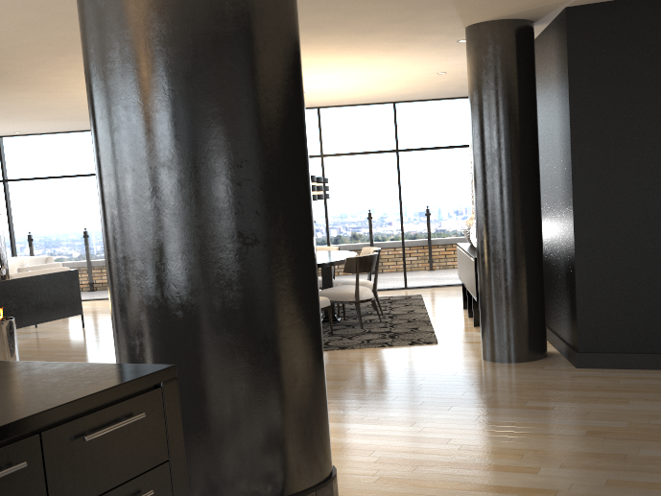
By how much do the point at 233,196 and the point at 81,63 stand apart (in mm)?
4805

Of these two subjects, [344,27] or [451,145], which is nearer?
[344,27]

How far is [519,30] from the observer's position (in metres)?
6.68

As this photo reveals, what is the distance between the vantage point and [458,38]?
743 cm

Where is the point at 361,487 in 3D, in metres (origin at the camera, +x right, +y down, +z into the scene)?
(0.15, 1.21, 4.19)

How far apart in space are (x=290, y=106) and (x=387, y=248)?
9064 mm

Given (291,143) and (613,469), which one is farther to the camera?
(613,469)

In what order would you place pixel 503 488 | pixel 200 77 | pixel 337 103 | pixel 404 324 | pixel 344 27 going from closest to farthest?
pixel 200 77 < pixel 503 488 < pixel 344 27 < pixel 404 324 < pixel 337 103

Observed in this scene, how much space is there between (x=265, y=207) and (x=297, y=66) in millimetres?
630

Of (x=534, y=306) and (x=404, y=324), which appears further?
(x=404, y=324)

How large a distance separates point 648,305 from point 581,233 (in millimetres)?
733

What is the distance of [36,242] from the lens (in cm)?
1419

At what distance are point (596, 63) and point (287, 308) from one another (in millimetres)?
3813

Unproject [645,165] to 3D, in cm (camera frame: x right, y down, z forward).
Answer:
(231, -61, 614)

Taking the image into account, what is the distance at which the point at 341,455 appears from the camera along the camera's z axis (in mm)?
4758

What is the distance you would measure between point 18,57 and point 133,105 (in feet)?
14.2

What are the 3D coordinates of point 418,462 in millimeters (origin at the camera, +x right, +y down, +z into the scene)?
(477, 1164, 4508)

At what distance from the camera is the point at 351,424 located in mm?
5384

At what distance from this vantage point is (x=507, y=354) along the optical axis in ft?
22.5

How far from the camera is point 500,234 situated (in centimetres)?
679

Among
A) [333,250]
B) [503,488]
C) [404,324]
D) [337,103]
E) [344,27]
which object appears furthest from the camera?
[337,103]

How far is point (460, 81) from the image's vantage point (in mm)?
10411

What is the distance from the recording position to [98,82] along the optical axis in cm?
339
